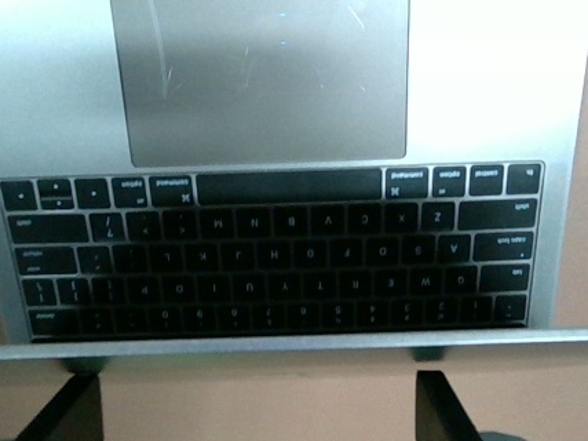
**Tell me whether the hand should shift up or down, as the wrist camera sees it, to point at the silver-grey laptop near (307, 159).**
It has to go up to point at the silver-grey laptop near (307, 159).

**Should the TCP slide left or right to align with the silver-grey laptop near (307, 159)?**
Right!

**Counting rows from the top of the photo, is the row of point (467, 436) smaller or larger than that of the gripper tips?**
The row number is larger for point (467, 436).

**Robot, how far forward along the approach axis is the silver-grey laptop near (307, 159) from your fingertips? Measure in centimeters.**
Approximately 10.5 centimetres.

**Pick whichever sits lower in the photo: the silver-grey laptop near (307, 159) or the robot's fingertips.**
In the photo, the robot's fingertips appear lower than the silver-grey laptop near (307, 159).

